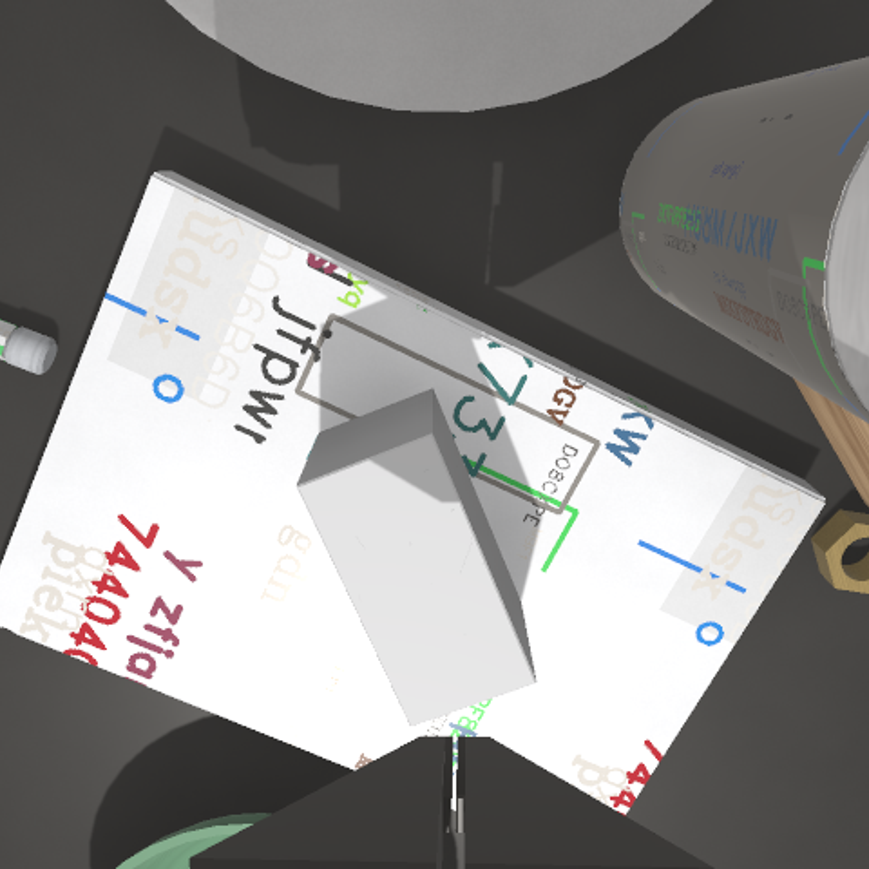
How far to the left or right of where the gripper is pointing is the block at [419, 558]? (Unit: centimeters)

left 0.8 centimetres

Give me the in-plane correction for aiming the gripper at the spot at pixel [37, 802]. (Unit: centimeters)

left 12.7 centimetres, then down 9.0 centimetres

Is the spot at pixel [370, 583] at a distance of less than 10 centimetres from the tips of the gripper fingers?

yes

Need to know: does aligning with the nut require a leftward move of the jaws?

no

